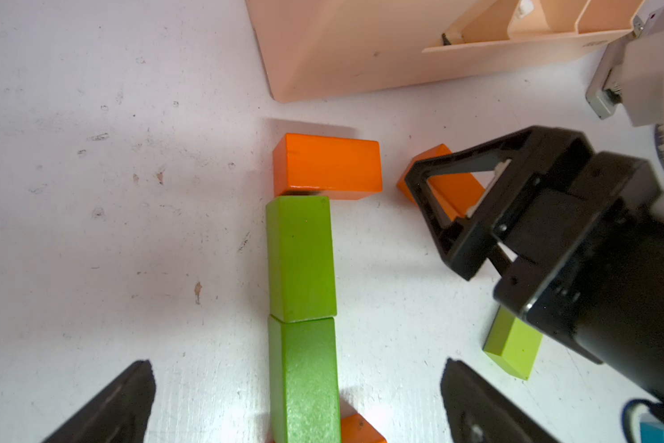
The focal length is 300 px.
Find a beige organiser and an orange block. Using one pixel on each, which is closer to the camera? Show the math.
Beige organiser: pixel (356, 14), depth ~ 12.1 cm
Orange block: pixel (333, 167), depth ~ 16.8 cm
Compare the depths: 12.1 < 16.8
Closer: beige organiser
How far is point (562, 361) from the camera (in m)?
0.243
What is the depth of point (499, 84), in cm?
26.6
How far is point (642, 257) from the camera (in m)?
0.107
